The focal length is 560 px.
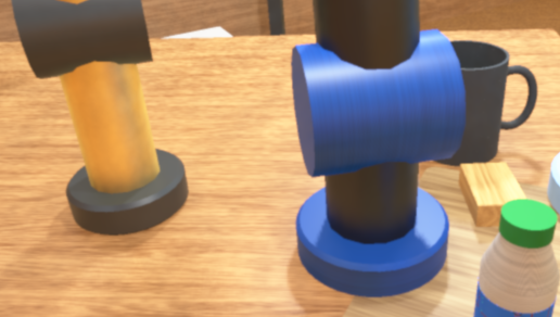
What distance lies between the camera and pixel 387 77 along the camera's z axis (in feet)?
1.262

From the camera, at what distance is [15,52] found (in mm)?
1066

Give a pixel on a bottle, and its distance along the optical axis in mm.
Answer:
(514,302), 320 mm

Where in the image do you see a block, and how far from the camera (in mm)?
(487, 190), 521 mm

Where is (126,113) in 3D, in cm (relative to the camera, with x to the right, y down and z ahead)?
(-14.0, -4.1, 52.0)

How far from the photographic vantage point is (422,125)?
390 millimetres

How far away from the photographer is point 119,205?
53.6 cm

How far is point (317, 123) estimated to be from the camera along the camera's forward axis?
1.251ft

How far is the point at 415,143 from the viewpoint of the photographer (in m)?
0.400

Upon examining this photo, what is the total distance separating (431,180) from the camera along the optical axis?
0.589 m

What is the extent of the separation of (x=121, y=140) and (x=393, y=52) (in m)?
0.274

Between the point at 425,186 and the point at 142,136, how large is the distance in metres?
0.291

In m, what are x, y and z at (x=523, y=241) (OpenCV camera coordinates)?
(0.136, 0.046, 0.306)

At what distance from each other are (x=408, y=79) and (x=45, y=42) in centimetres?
29.0

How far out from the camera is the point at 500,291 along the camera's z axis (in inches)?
12.67
